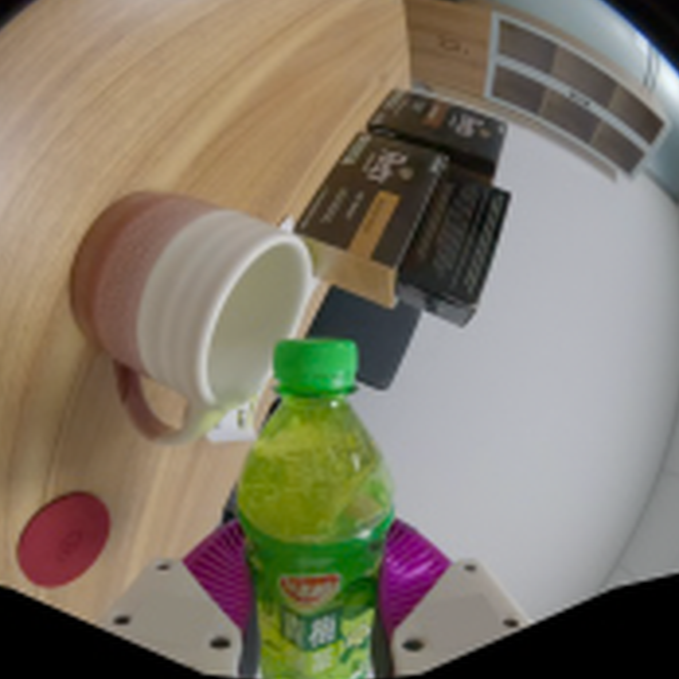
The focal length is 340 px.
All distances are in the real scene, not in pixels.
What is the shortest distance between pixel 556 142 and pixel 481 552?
2.57 m

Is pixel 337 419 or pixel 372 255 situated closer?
pixel 337 419

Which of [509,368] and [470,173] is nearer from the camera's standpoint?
[470,173]

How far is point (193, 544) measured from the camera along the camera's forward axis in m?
0.34

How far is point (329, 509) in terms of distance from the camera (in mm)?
89

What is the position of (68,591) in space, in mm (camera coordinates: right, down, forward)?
(-201, 182, 132)

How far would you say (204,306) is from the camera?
94 millimetres

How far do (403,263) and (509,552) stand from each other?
162.5 centimetres

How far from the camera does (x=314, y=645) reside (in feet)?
0.29

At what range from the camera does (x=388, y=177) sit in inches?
11.23

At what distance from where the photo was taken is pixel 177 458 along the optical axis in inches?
9.78

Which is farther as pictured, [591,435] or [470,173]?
[591,435]

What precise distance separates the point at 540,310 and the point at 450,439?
777 millimetres

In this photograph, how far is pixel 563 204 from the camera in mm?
1562

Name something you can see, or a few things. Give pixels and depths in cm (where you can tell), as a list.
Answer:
- round wooden table (111,119)
- pale floor (618,372)
- white mug (197,294): 9.5 cm
- green plastic bottle (314,520): 8.7 cm

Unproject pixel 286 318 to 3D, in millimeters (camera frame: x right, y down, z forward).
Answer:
(-25, -10, 159)

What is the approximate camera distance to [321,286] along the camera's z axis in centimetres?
41.5
